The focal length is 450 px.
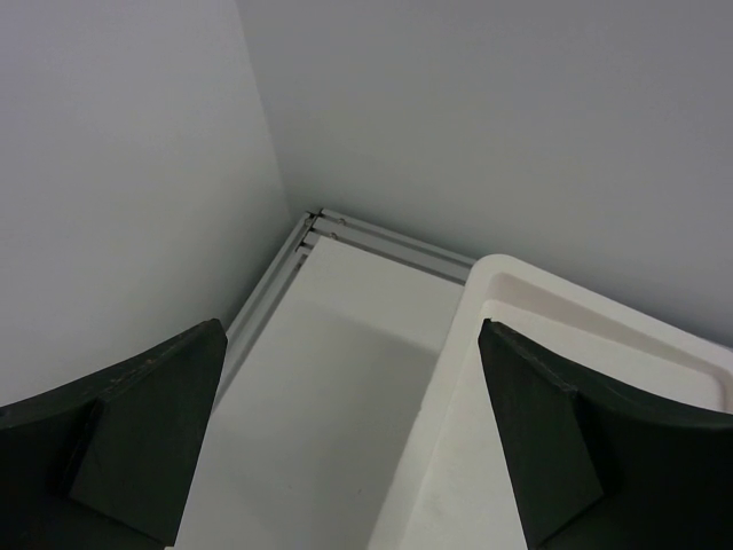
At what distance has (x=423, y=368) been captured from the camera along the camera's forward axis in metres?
0.545

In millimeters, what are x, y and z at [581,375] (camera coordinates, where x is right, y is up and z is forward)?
(45, -21, 95)

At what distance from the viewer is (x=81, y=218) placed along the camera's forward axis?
0.399 meters

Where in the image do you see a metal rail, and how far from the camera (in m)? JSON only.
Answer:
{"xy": [344, 229], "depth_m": 0.669}

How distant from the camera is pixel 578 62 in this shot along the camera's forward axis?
38.3 centimetres

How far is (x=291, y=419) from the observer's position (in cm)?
51.4

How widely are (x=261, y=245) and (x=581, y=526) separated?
0.670 m

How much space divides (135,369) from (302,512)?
429 millimetres

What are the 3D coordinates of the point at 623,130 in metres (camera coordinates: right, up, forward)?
(0.234, 0.135, 0.412)

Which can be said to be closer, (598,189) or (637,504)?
(637,504)

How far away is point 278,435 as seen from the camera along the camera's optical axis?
1.657 ft

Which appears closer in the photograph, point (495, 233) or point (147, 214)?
point (147, 214)

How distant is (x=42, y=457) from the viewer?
6.8 cm

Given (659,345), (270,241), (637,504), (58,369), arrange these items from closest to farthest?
1. (637,504)
2. (659,345)
3. (58,369)
4. (270,241)

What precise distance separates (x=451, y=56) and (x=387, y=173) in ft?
0.611

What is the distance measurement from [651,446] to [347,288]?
0.549m

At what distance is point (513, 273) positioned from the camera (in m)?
0.298

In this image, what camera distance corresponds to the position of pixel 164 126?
450 mm
